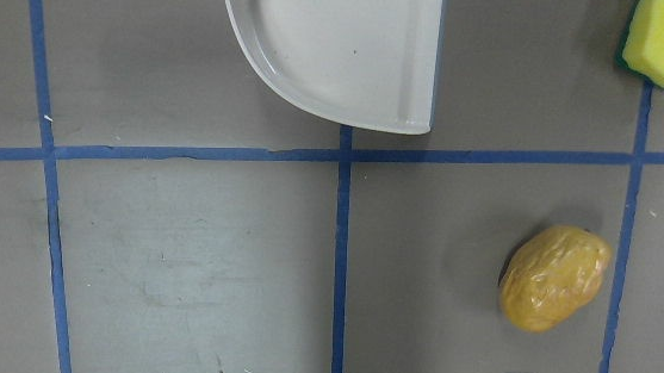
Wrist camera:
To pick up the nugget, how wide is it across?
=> Around 9.3 centimetres across.
